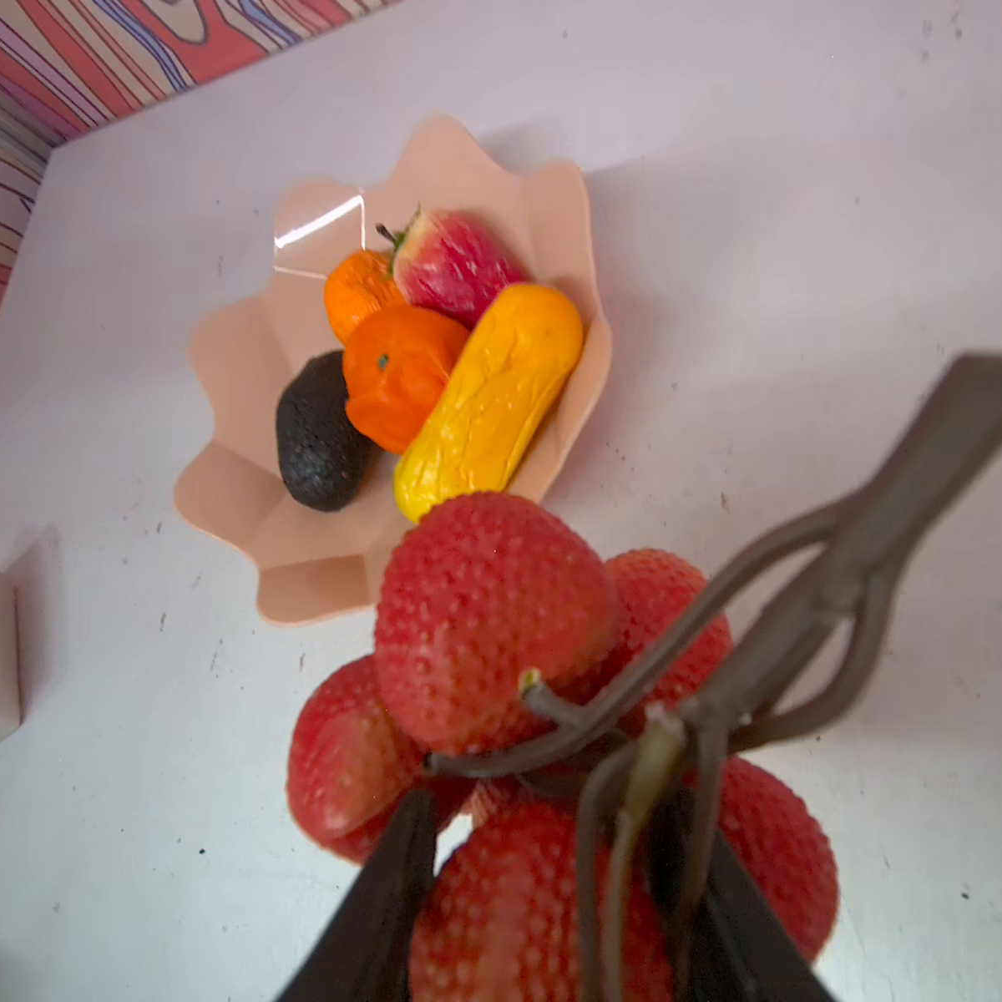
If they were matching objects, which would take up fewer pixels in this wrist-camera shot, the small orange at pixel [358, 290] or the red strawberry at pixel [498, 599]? the small orange
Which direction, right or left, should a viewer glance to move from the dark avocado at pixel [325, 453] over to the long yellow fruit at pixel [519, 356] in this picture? right
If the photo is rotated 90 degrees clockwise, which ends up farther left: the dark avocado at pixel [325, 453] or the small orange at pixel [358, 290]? the dark avocado
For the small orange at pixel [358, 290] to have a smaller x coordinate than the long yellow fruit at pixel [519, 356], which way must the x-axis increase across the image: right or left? right
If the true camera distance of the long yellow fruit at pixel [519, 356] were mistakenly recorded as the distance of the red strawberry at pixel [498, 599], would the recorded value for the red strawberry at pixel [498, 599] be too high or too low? too high
